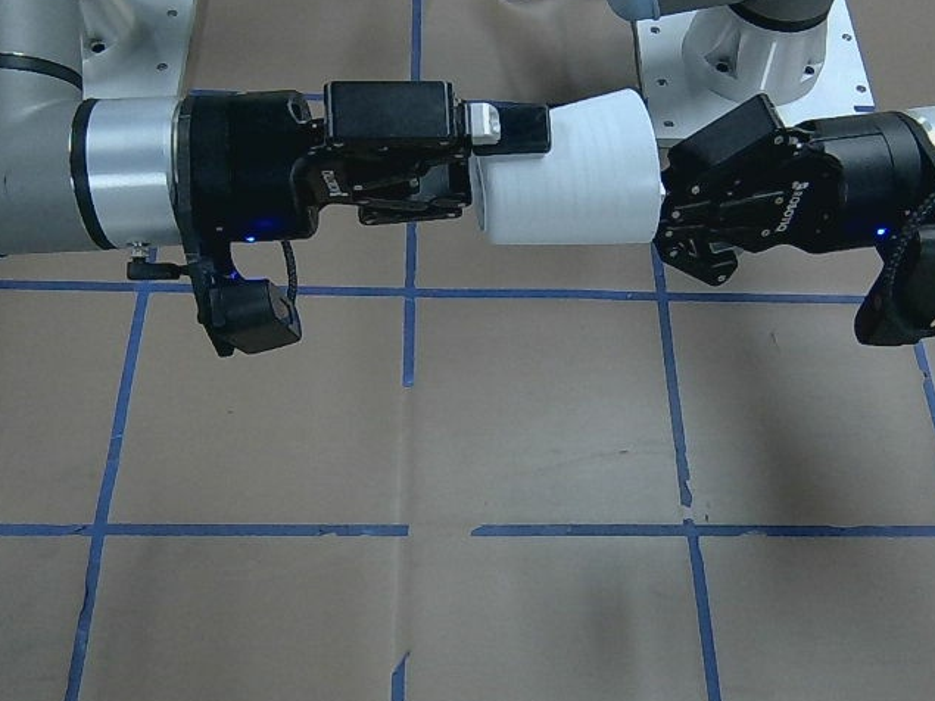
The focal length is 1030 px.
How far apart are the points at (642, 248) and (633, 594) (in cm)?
35.2
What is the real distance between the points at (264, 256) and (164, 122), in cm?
48.8
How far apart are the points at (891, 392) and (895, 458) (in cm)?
7.0
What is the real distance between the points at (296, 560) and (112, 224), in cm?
39.9
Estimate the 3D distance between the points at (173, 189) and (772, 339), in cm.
62.8
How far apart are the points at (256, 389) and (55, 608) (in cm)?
24.2
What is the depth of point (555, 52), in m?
1.129
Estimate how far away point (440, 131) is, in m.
0.465
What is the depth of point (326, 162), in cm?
49.7
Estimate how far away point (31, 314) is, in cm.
94.0
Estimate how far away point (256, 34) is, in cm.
113.7
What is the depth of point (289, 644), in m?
0.801
